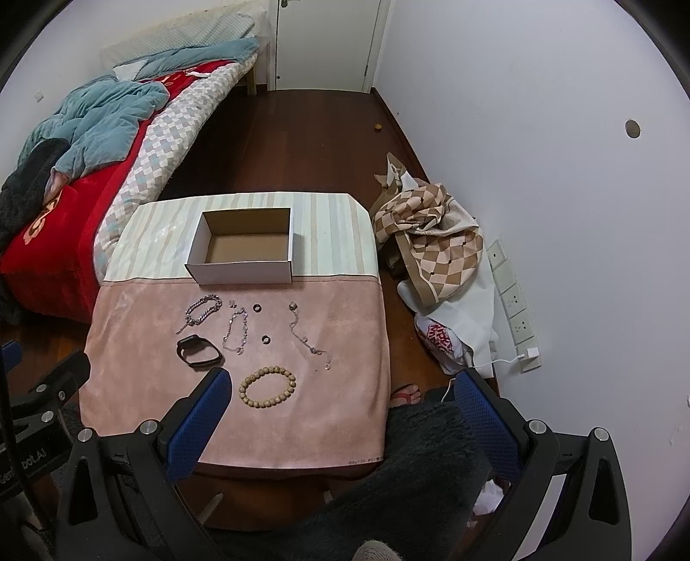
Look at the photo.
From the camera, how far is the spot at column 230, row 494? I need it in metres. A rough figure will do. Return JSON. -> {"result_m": 0.59}
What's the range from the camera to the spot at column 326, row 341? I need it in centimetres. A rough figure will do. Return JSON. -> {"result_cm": 42}
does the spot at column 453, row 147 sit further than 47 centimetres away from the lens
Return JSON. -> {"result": true}
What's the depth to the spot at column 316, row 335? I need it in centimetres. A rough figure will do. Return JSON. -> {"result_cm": 42}
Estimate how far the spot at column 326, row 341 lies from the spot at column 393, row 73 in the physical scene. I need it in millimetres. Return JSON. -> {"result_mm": 2011}
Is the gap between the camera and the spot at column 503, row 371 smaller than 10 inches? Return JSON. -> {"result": false}
